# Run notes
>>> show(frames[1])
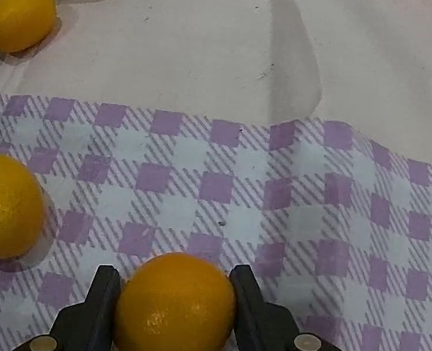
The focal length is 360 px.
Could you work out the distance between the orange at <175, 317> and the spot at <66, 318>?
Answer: 29 mm
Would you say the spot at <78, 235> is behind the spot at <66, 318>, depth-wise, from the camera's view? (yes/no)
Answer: yes
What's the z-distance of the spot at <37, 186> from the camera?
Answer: 118 mm
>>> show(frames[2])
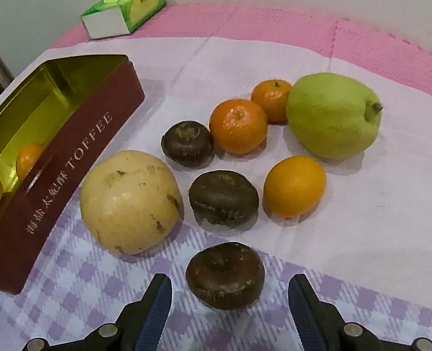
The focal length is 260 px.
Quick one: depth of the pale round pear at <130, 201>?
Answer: 131 mm
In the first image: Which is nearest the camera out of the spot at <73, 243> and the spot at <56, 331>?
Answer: the spot at <56, 331>
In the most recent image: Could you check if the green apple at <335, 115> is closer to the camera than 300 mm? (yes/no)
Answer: yes
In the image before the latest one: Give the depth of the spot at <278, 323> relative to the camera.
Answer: 90 mm
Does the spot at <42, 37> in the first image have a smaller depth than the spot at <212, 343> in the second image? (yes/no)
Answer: no
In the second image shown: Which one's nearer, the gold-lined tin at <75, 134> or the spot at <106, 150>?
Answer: the gold-lined tin at <75, 134>
